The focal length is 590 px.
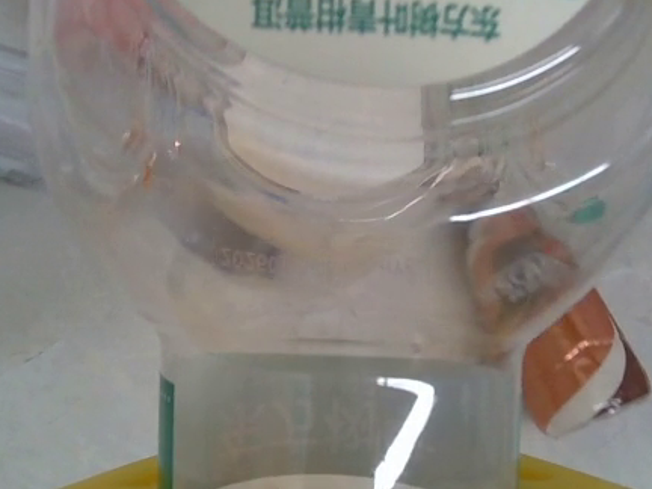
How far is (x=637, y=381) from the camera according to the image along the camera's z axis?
10.70 inches

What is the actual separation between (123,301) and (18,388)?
5.5 centimetres

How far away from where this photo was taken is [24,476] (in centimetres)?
22.8

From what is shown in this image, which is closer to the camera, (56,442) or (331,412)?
(331,412)

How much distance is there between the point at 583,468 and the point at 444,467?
311 millimetres

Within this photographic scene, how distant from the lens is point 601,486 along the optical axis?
74mm

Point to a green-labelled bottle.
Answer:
[379, 118]

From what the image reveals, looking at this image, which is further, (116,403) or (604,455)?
(604,455)

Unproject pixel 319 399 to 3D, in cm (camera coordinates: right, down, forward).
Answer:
(-0.1, 1.3, 5.0)

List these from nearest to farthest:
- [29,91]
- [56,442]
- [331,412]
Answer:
[331,412] → [56,442] → [29,91]

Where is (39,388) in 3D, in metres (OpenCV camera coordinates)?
(-0.117, 0.059, 0.241)

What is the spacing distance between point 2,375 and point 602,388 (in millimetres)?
258

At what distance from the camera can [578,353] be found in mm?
272

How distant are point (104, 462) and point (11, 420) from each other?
4.0 centimetres

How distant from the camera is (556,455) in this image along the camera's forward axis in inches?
12.30

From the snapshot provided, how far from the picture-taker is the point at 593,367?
26.9 cm

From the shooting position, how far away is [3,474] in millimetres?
226

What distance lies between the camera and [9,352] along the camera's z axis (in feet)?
0.794
